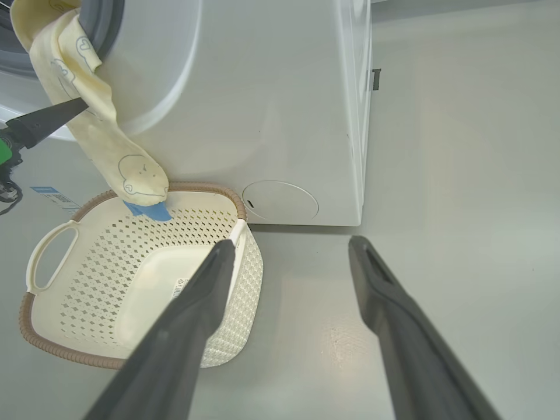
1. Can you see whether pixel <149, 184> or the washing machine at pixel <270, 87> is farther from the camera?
Pixel <149, 184>
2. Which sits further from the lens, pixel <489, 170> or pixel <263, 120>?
Pixel <489, 170>
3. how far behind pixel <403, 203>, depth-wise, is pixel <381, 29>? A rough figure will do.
282 millimeters
